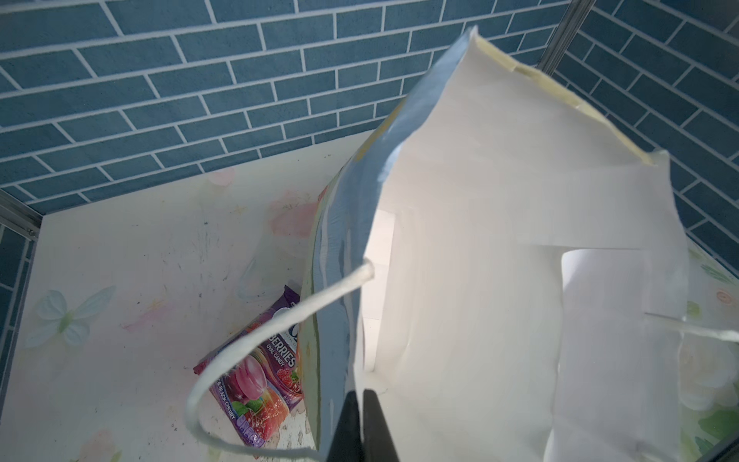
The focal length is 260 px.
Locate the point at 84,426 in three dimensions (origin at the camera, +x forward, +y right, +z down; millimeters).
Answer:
(320, -344, 207)

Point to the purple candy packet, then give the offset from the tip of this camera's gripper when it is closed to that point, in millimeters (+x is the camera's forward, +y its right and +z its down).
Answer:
[260,384], offset (224, -124, 107)

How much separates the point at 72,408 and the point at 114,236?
25.0cm

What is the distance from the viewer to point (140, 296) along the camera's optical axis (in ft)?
1.317

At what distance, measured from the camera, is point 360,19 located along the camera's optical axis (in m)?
0.451

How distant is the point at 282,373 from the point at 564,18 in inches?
36.62

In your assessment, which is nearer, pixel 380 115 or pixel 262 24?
pixel 262 24

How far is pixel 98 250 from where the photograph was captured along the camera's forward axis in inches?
17.16

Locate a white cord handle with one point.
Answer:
(256, 343)

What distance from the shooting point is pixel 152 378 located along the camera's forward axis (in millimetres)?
348

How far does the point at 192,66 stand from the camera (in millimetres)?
409

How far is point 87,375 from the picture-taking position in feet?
1.137

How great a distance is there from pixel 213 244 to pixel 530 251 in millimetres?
461

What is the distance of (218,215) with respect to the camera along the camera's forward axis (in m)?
0.478

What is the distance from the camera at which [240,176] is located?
0.526 meters

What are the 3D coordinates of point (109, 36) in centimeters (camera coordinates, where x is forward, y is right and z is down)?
(34.9, -33.9, -26.8)

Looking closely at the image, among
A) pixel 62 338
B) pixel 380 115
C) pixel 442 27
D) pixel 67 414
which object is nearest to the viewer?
pixel 67 414

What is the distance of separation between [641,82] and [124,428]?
1.065 metres

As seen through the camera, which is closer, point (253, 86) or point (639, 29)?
point (253, 86)
